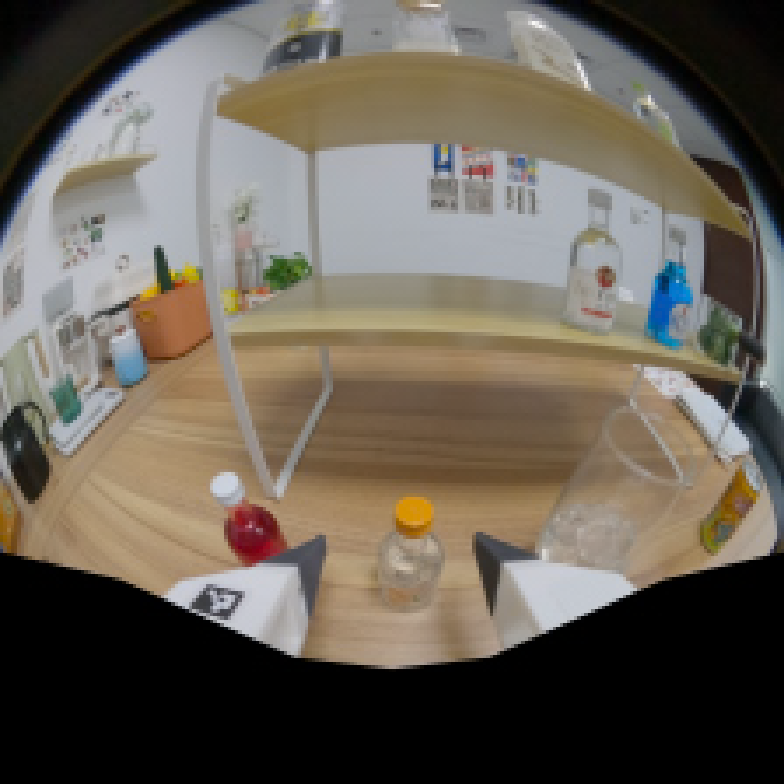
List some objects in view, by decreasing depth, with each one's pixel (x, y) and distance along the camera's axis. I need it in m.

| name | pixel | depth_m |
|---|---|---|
| orange basket | [173, 323] | 0.502 |
| red liquid bottle | [253, 537] | 0.149 |
| clear liquor bottle | [596, 260] | 0.142 |
| clear bottle with orange cap | [411, 561] | 0.137 |
| clear glass pitcher | [638, 463] | 0.136 |

